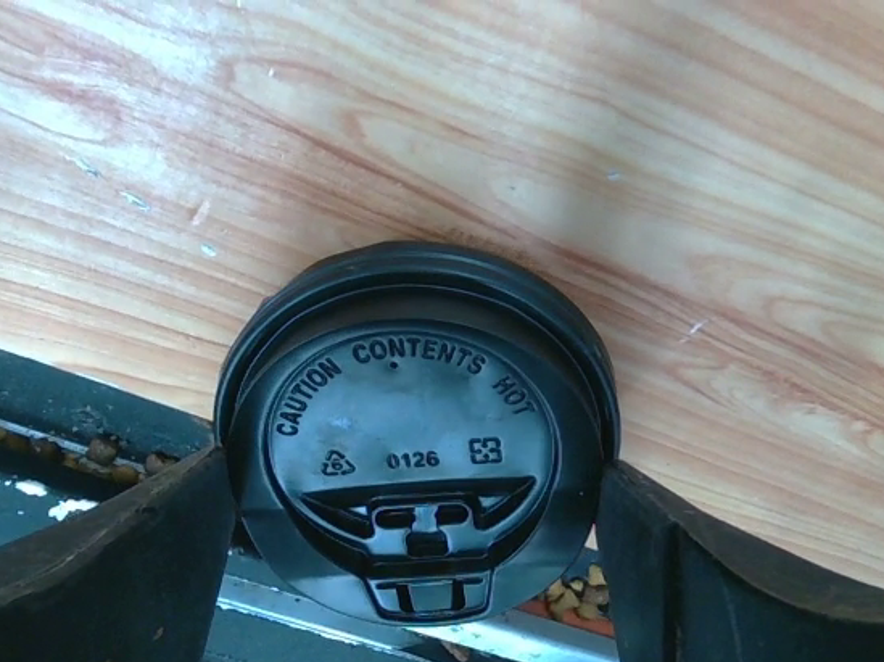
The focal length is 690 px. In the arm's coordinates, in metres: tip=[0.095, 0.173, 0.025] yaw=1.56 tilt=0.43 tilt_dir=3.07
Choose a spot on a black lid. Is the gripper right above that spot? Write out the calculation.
Black lid: pixel (416, 403)
Going straight down, the gripper lands at: (413, 466)
Gap right in the picture ≈ 0.002 m
Gap up in the picture ≈ 0.021 m
Picture right, in the arm's axes = (cos(yaw), sin(yaw)) = (cos(1.56), sin(1.56)) = (0.011, 1.000)
Picture up, in the arm's axes = (-sin(yaw), cos(yaw)) = (-1.000, 0.011)
Move = gap right × picture right + gap up × picture up = 0.002 × (0.011, 1.000) + 0.021 × (-1.000, 0.011) = (-0.021, 0.002) m
Target = tip + move = (0.095, 0.173) + (-0.021, 0.002) = (0.074, 0.175) m
Length of the move = √((-0.021)² + 0.002²) = 0.021 m
Lined up (within 0.02 m)? 0.021 ≥ 0.02, so no
